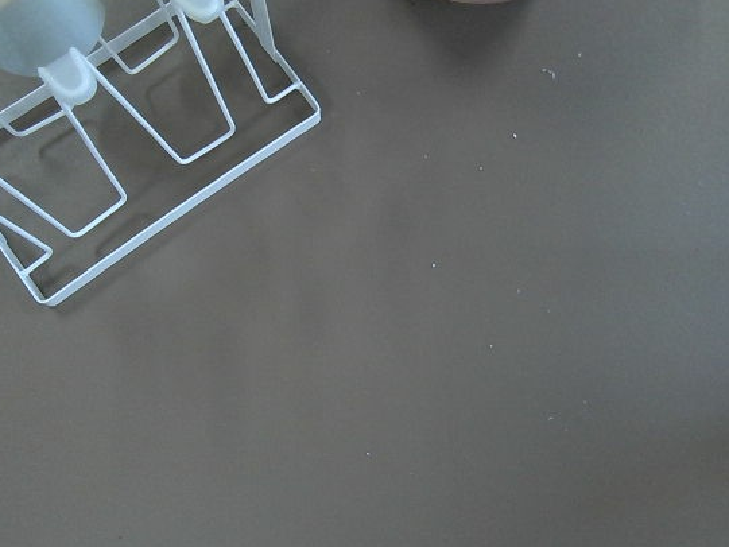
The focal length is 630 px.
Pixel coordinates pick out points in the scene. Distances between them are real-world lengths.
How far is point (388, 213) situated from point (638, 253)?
0.173 metres

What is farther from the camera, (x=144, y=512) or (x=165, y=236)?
(x=165, y=236)

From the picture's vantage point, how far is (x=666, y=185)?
44.6cm

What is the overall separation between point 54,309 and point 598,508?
1.244 ft

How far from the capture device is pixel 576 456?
1.337 ft

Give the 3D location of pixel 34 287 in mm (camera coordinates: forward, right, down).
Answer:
(408, -218, 9)

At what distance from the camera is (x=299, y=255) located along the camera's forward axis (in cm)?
42.6

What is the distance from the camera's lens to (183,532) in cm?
38.8

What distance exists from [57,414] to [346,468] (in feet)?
0.628

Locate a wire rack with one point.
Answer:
(116, 143)

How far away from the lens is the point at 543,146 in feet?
1.471

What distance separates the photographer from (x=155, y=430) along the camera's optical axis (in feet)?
1.311

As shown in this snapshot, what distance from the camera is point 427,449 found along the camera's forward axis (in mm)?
404

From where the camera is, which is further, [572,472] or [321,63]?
[321,63]

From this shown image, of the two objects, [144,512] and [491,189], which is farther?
[491,189]

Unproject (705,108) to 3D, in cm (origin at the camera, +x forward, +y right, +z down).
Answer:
(45.9, 24.4, -11.8)

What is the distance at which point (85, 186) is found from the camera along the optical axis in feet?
1.405

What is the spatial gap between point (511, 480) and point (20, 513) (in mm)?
314
